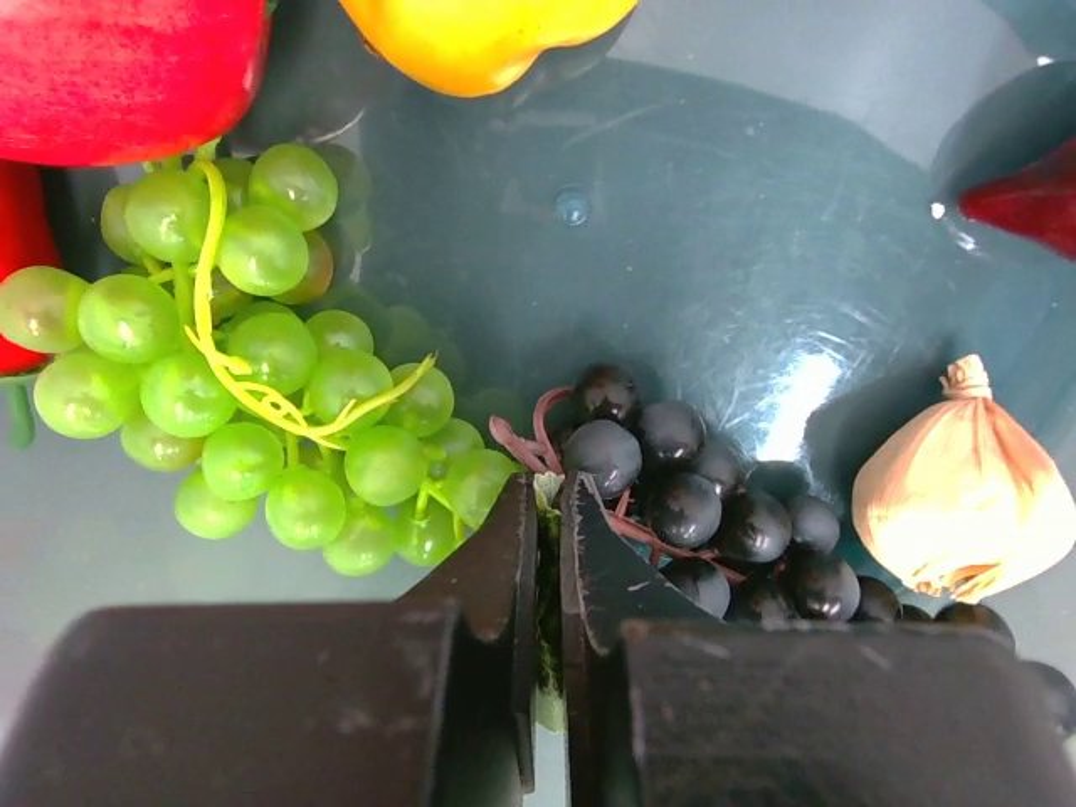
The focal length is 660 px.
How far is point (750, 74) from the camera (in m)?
0.151
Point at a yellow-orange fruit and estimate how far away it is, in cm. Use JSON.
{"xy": [479, 34], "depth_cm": 11.0}
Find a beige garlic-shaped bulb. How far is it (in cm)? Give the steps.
Pixel: (962, 505)
Opposite edges: (874, 557), (1034, 440)
Apparent size = √((1034 − 874)² + (557 − 440)²) = 198 px
Real size ≈ 4.6 cm
Depth = focal length × real size ÷ apparent size = 660 × 4.6 ÷ 198 = 15.3 cm
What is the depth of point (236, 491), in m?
0.147
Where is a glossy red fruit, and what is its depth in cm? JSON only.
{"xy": [118, 68], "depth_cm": 9.7}
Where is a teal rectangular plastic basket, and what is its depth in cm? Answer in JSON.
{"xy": [757, 254], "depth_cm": 16.5}
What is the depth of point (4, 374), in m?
0.147
